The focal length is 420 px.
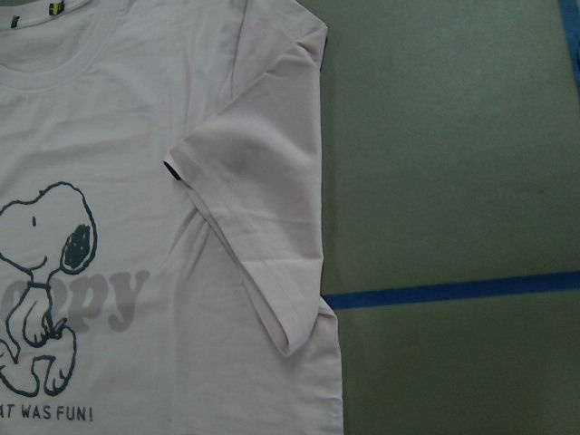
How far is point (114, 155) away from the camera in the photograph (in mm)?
335

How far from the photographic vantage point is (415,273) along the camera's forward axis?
10.04 inches

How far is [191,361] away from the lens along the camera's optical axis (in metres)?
0.29

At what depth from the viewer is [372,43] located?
0.28 meters

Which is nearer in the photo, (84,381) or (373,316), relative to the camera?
(373,316)

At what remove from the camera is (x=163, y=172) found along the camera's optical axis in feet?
1.04

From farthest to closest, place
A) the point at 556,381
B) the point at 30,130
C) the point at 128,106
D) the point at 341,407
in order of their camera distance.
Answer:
the point at 30,130, the point at 128,106, the point at 341,407, the point at 556,381

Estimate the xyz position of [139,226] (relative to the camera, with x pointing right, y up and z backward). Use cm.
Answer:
(-11.5, -0.7, -31.7)

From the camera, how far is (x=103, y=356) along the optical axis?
0.31 metres

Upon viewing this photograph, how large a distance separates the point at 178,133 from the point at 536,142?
241 millimetres

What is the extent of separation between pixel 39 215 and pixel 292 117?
9.03 inches

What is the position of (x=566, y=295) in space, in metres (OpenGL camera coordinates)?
(0.152, -0.044, -0.230)

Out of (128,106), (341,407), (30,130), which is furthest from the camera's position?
(30,130)

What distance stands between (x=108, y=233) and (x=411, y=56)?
25.6cm

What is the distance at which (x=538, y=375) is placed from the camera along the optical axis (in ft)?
0.75

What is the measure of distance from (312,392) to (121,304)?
0.506 ft

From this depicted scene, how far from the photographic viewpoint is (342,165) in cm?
27.9

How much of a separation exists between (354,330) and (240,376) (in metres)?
0.08

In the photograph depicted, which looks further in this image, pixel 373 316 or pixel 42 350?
pixel 42 350

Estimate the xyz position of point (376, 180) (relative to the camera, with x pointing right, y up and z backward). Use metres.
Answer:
(0.055, 0.023, -0.270)

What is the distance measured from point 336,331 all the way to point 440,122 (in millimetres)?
146

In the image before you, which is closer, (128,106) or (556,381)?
(556,381)

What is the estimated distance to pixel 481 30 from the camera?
0.866 ft
